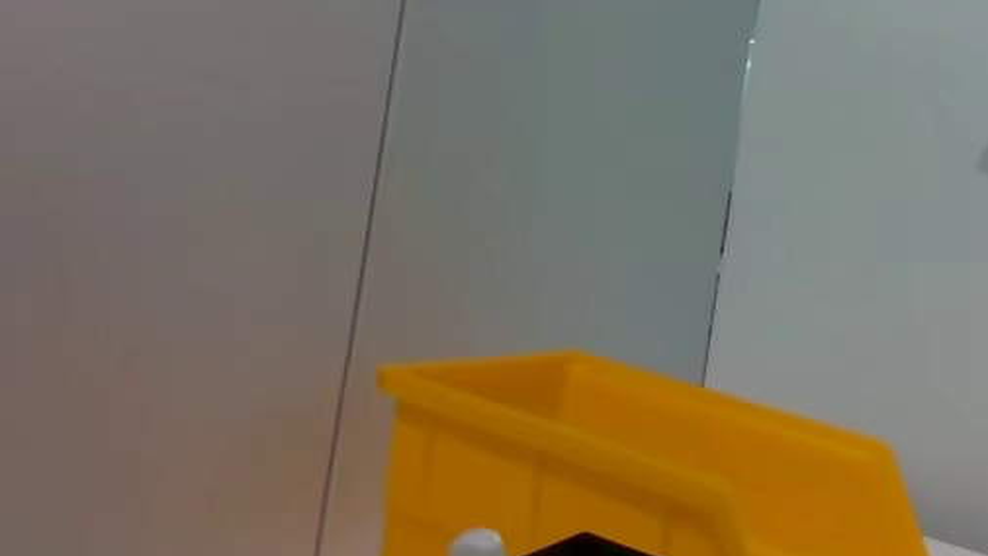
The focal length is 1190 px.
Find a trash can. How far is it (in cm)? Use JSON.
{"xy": [646, 461], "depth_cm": 44.4}
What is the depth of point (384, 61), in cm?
59.3
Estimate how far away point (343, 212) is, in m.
0.58
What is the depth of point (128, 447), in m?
0.49
